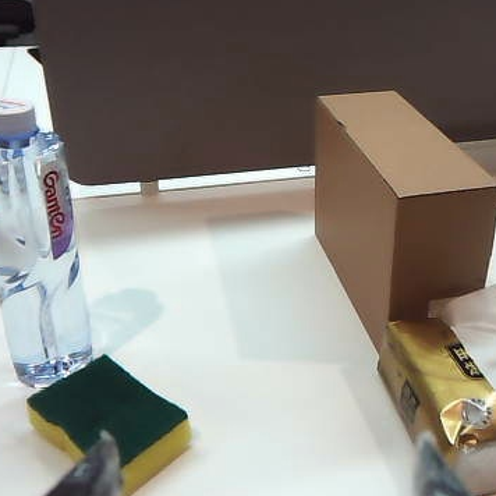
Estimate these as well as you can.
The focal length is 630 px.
19 cm forward along the gripper axis — would that still leave it short of the sponge? True or false?
Answer: True.
How far is it, along the gripper's heading, from the fingertips to the bottle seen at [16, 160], in centimeters? Round it.
Answer: About 33 cm.
In this picture, how far from the camera is the box seen at [406, 205], in centimeters? Round it.
Answer: About 49 cm.
